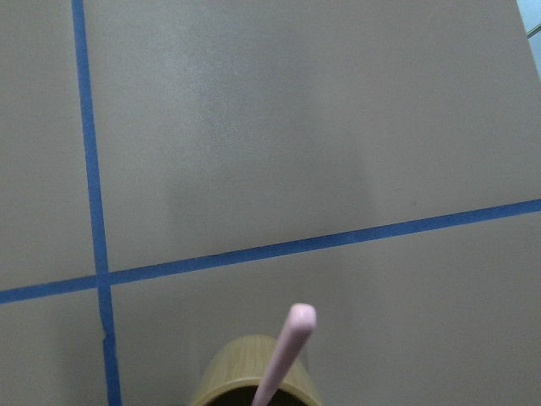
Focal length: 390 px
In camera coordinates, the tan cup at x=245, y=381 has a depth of 0.184m.
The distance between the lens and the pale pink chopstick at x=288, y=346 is 0.120m.
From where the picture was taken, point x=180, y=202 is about 0.321m away.
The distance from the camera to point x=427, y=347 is 0.312m.
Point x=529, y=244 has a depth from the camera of 0.328m.
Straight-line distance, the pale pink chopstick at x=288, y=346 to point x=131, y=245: 0.228m.
